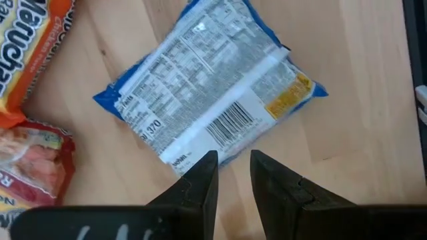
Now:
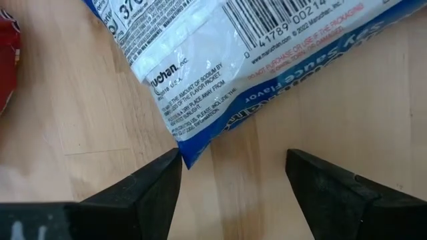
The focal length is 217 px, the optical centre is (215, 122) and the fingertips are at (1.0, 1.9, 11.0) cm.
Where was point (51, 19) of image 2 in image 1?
[89, 124]
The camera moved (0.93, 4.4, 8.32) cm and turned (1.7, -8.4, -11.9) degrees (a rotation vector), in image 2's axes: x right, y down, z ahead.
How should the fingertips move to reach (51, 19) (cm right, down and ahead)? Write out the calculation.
Same point in image 1: (89, 124)
Lens distortion: small
With the camera's turn undone = (89, 124) rotated by (-1.7, 8.4, 11.9) degrees = (130, 109)
Disparity in y = 109 - 19 = 90 px
Pixels from centre = 109 - 122 = -13 px
Depth = (focal length * move down - pixels from centre * move ahead) / disparity = (217 * 4.4 - (-13) * 8.32) / 90 = (954.8 - (-108.16)) / 90 = 1062.96 / 90 = 11.8 cm
Right of the camera = (x - centre x) * depth / focal length = (51 - 215) * 11.8 / 217 = -8.9 cm
Down from the camera = (y - centre y) * depth / focal length = (19 - 122) * 11.8 / 217 = -5.6 cm
From the fingertips = (right, down, depth) - fingertips = (-8.9, -5.6, 11.8) - (1.0, 1.9, 11.0) = (-9.9, -7.5, 0.8) cm
Would closing now pinch that exact spot? no
